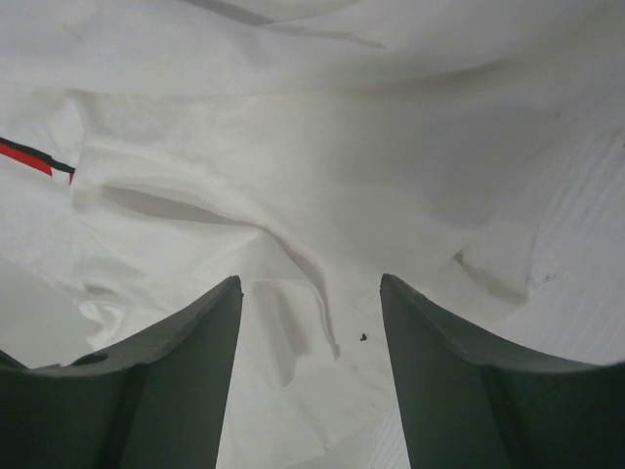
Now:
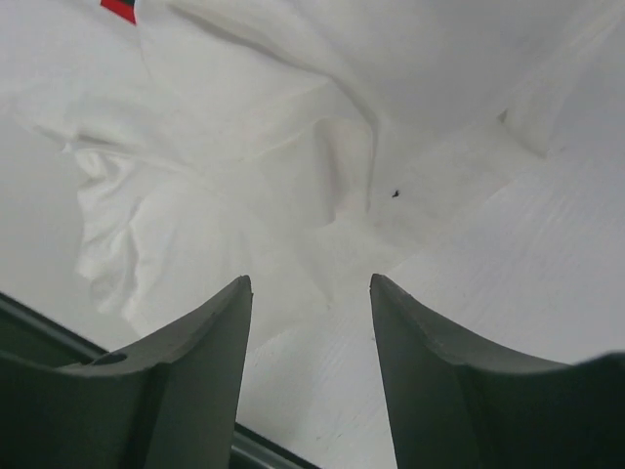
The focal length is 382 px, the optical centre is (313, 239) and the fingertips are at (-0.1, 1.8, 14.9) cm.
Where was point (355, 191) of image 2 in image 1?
[317, 338]
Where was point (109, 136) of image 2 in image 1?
[105, 285]
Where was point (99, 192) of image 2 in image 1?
[101, 339]
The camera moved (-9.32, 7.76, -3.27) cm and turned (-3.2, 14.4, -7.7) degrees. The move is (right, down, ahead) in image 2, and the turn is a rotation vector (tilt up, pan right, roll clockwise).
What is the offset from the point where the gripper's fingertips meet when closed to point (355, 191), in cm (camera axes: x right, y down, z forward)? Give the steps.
Match in image 1: (317, 338)
Lens distortion: small
Corrected for the turn = (317, 338) rotated by (3.2, -14.4, 7.7) degrees = (208, 311)
Parallax in x = 208 - 355 = -147 px
Pixels from centre = 208 - 313 = -105 px
Depth = (focal length · move right - pixels from centre · move ahead) / parallax = (382 · (-9.32) - (-105) · (-3.27)) / (-147) = (-3560.24 - 343.35) / (-147) = -3903.59 / (-147) = 26.6 cm
Right of the camera = (x - centre x) · depth / focal length = (355 - 313) · 26.6 / 382 = 2.9 cm
Down from the camera = (y - centre y) · depth / focal length = (191 - 239) · 26.6 / 382 = -3.3 cm
From the fingertips = (right, down, depth) - fingertips = (2.9, -3.3, 26.6) - (-0.1, 1.8, 14.9) = (3.0, -5.1, 11.7) cm
Between the fingers? no
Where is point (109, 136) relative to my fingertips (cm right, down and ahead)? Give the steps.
Match in image 1: (105, 285)
Lens distortion: small
Corrected for the turn = (105, 285) rotated by (3.2, -14.4, 7.7) degrees = (-46, 229)
Parallax in x = -46 - 109 = -155 px
Pixels from centre = -46 - 313 = -359 px
Depth = (focal length · move right - pixels from centre · move ahead) / parallax = (382 · (-9.32) - (-359) · (-3.27)) / (-155) = (-3560.24 - 1173.93) / (-155) = -4734.17 / (-155) = 30.5 cm
Right of the camera ≈ -16.5 cm
Down from the camera ≈ -8.3 cm
From the fingertips = (right, down, depth) - fingertips = (-16.5, -8.3, 30.5) - (-0.1, 1.8, 14.9) = (-16.4, -10.1, 15.6) cm
Between the fingers? no
